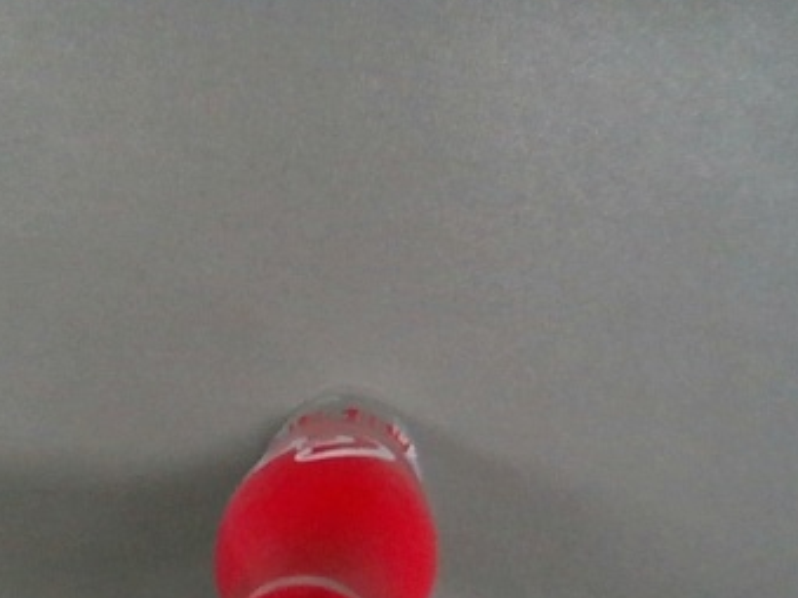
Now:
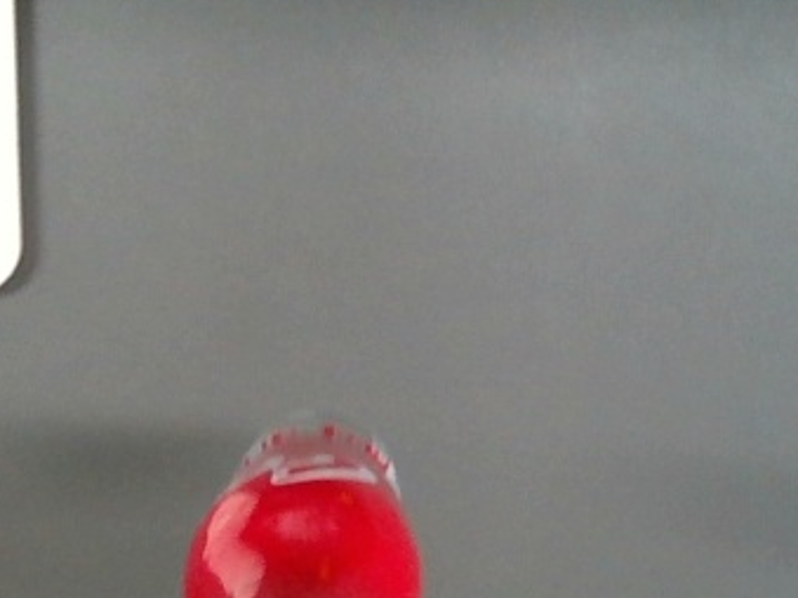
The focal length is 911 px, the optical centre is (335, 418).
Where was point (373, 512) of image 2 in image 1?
moved
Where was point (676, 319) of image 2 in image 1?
out of view
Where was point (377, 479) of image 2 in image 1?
moved
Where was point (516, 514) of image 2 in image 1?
out of view
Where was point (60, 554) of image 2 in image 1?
out of view
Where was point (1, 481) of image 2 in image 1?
out of view
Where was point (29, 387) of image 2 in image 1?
out of view
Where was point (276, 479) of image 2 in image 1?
moved
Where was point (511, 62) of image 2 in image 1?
out of view
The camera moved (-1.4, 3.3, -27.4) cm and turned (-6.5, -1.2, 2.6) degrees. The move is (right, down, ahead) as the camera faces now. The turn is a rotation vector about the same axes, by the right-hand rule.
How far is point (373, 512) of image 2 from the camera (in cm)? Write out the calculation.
Same point in image 1: it moved, so can't triangulate
Depth by eye ≈ 18.8 cm
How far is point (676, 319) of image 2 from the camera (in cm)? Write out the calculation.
Same point in image 1: out of view, so can't triangulate
Depth by eye ≈ 57.9 cm
